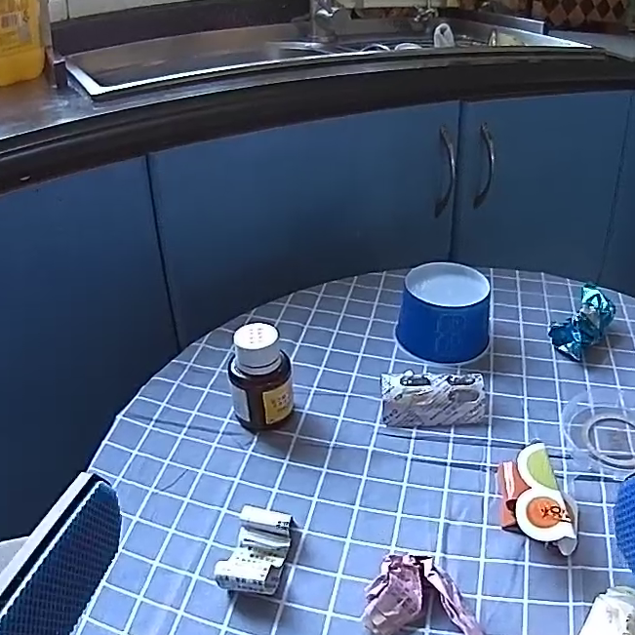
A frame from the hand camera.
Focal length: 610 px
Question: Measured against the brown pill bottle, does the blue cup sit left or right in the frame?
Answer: right

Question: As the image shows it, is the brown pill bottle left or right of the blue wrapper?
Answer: left

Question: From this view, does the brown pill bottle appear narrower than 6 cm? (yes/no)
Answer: yes

